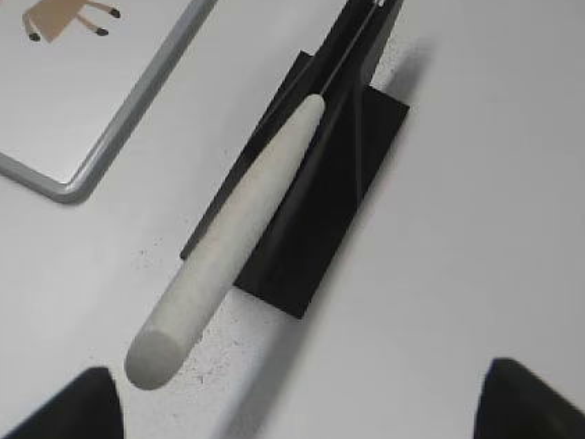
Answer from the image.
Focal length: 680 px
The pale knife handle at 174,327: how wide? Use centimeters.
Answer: 2
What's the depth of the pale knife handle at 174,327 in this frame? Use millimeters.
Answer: 225
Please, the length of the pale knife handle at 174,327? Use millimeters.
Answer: 130
